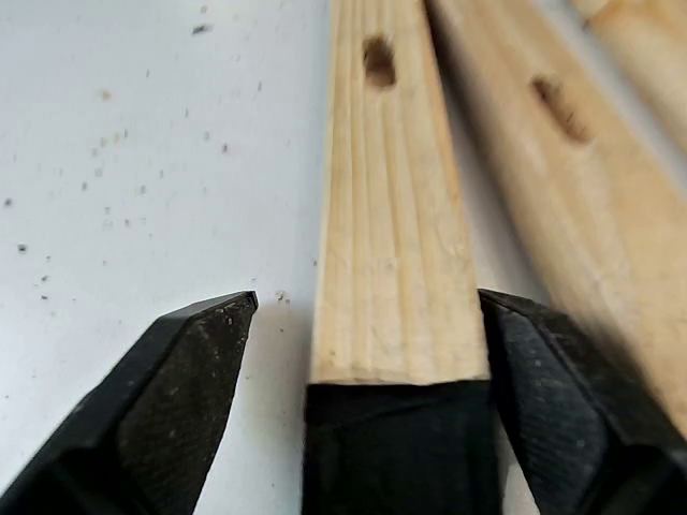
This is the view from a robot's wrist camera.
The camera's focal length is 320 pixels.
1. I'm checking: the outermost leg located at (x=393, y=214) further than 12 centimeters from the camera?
No
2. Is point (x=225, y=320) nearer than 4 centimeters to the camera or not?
No
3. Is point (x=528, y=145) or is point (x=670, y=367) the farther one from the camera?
Point (x=528, y=145)
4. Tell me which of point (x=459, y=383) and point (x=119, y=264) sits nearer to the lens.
Point (x=459, y=383)
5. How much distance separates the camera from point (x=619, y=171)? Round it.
~9 centimeters
